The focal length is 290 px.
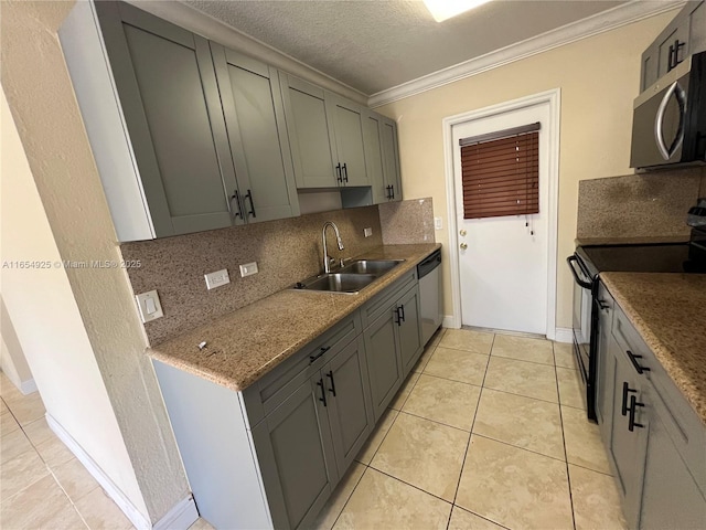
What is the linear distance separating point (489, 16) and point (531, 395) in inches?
99.5

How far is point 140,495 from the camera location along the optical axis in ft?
4.29

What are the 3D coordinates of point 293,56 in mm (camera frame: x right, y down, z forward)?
(-415, -1464, 2041)

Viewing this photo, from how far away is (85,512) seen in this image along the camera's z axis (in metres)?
1.53

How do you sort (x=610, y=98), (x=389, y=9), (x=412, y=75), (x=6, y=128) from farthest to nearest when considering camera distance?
(x=412, y=75)
(x=610, y=98)
(x=389, y=9)
(x=6, y=128)

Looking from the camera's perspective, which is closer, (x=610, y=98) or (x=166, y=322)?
(x=166, y=322)

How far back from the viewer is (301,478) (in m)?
1.21

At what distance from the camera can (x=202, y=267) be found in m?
1.51

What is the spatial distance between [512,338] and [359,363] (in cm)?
193

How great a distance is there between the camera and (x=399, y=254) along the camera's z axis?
2.69 m

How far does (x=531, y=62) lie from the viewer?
7.53 feet

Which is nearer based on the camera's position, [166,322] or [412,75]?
[166,322]

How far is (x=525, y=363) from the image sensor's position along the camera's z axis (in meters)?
2.39

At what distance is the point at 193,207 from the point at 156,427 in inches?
40.8

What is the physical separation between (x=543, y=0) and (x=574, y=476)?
2.68m

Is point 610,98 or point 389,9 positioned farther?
point 610,98

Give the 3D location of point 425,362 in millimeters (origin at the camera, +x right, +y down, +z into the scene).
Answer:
(642, 867, 2576)

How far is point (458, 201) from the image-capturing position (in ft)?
9.39

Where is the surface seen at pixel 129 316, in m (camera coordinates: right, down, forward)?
(-0.96, 0.22, 1.25)

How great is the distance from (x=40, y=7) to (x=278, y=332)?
1493mm

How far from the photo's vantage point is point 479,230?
2.82 m

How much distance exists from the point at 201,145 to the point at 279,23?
1.01 m

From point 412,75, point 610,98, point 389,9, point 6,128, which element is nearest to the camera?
point 6,128
